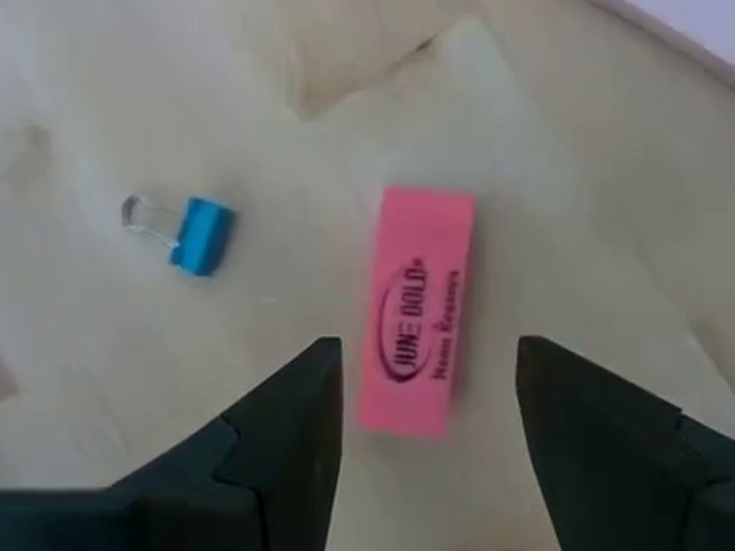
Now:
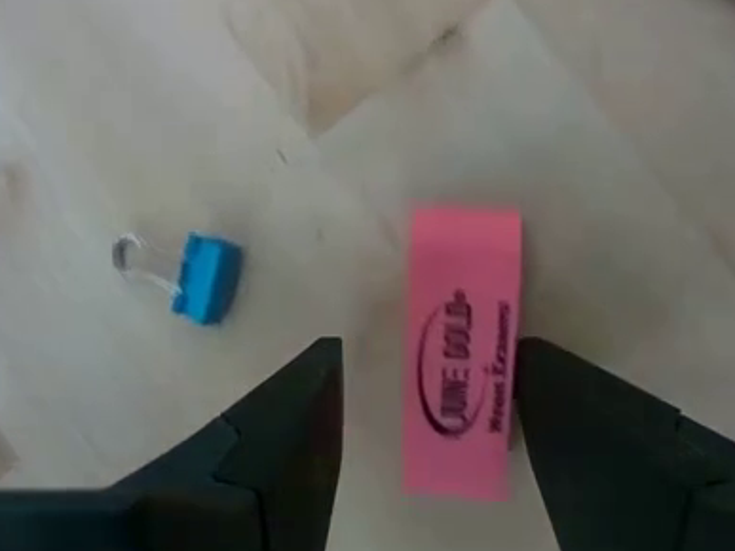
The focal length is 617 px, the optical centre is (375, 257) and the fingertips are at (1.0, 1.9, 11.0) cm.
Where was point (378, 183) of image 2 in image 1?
[356, 164]
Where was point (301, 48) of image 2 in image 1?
[297, 48]
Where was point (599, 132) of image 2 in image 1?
[540, 137]
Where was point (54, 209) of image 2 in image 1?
[71, 168]
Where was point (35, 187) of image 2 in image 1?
[56, 147]
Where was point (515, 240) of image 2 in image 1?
[467, 220]
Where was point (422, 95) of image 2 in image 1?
[398, 95]
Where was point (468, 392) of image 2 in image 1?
[419, 345]
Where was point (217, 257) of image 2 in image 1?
[213, 218]
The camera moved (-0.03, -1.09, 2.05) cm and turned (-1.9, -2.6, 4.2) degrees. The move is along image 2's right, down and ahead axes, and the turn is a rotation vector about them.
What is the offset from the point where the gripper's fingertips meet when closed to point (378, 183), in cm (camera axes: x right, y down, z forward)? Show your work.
In image 1: (356, 164)
Lens distortion: small
Without the rotation = (356, 164) rotated by (1.9, 2.6, -4.2) degrees = (376, 144)
Disparity in y = 144 - 183 = -39 px
Pixels from centre = 144 - 257 = -113 px
Depth = (focal length · move down - pixels from centre · move ahead) / disparity = (617 · (-1.09) - (-113) · 2.05) / (-39) = (-672.53 - (-231.65)) / (-39) = -440.88 / (-39) = 11.3 cm
Right of the camera = (x - centre x) · depth / focal length = (378 - 375) · 11.3 / 617 = 0.1 cm
Down from the camera = (y - centre y) · depth / focal length = (183 - 257) · 11.3 / 617 = -1.4 cm
From the fingertips = (right, down, depth) - fingertips = (0.1, -1.4, 11.3) - (1.0, 1.9, 11.0) = (-0.9, -3.3, 0.3) cm
Would closing now pinch that exact spot? no
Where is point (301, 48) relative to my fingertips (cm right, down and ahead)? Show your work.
In image 1: (297, 48)
Lens distortion: small
Without the rotation = (297, 48) rotated by (1.9, 2.6, -4.2) degrees = (309, 31)
Disparity in y = 31 - 48 = -17 px
Pixels from centre = 31 - 257 = -226 px
Depth = (focal length · move down - pixels from centre · move ahead) / disparity = (617 · (-1.09) - (-226) · 2.05) / (-17) = (-672.53 - (-463.3)) / (-17) = -209.23 / (-17) = 12.3 cm
Right of the camera = (x - centre x) · depth / focal length = (301 - 375) · 12.3 / 617 = -1.5 cm
Down from the camera = (y - centre y) · depth / focal length = (48 - 257) · 12.3 / 617 = -4.2 cm
From the fingertips = (right, down, depth) - fingertips = (-1.5, -4.2, 12.3) - (1.0, 1.9, 11.0) = (-2.5, -6.1, 1.3) cm
Would closing now pinch that exact spot? no
